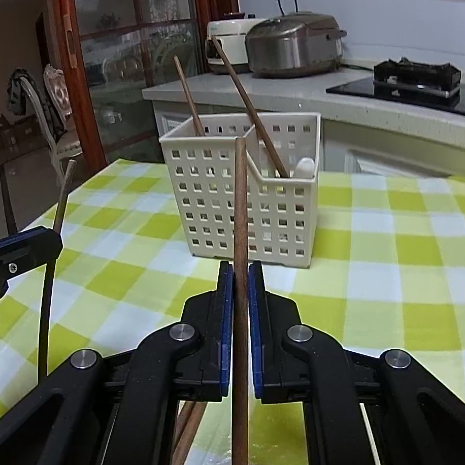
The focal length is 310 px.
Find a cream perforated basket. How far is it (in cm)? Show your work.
Position in the image: (281, 206)
Edges: (173, 190), (317, 190)
Size in the image = 317 - 173 = 144 px
True size ≈ 14.5 cm
Depth = focal length * true size / size in the image = 310 * 14.5 / 144 = 31.2 cm
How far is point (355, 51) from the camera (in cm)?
107.1
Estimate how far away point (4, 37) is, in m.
3.499
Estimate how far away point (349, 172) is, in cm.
67.6
